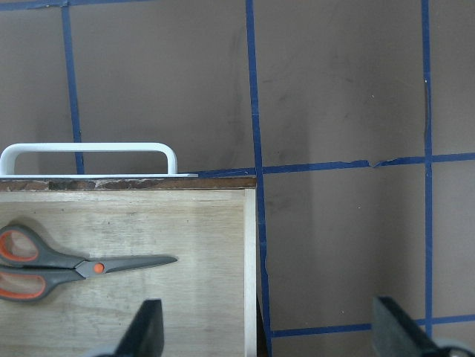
What up/down adjustment of the end effector, in its own frame, centers it on the handle seen at (x=13, y=150) in inches?

Go 3 in up.

How far should you strafe to line up with the handle seen at (x=13, y=150) in inches?

Should be 9 in to the left.

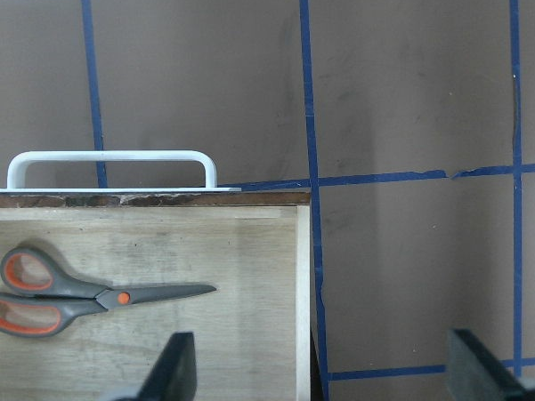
How far should you strafe to line up with the handle seen at (x=20, y=163) in inches?

Should be 9 in to the left.

